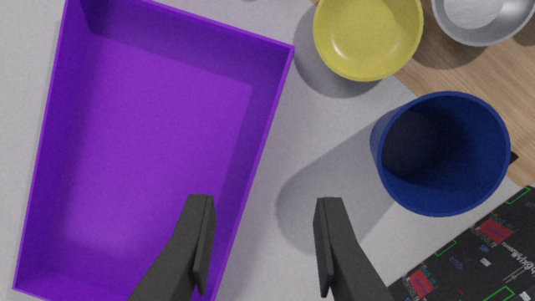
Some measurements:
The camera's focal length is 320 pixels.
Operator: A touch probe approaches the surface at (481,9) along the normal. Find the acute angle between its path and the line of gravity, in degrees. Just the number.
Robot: 0
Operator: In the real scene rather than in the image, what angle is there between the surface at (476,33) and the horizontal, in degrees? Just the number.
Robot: 44
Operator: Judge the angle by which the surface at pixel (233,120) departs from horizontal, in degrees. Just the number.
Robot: 0
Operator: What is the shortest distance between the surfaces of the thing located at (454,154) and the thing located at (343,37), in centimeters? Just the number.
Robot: 3
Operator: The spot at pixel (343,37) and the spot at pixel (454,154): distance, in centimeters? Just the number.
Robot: 14
